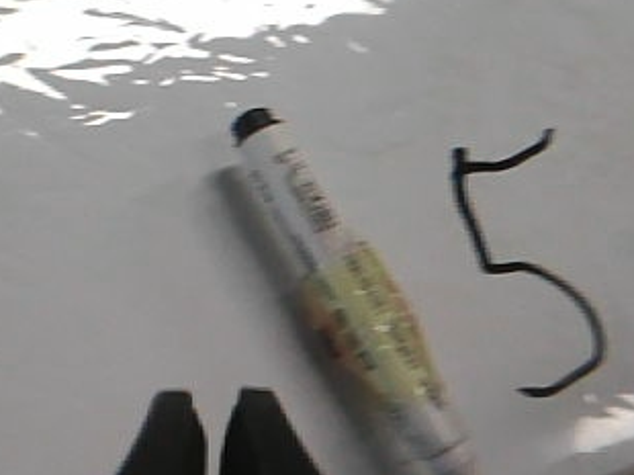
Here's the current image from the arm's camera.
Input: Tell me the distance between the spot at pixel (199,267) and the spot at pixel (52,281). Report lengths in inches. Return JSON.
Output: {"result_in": 1.7}
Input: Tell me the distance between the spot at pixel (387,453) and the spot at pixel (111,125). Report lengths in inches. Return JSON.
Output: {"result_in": 4.8}
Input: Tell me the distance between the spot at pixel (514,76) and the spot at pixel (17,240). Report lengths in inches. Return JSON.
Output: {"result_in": 6.8}
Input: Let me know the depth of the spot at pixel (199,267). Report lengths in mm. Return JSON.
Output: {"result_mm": 289}
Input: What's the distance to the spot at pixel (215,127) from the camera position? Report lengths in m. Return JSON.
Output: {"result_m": 0.302}
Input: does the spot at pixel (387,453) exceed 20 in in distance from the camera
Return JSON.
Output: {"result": false}
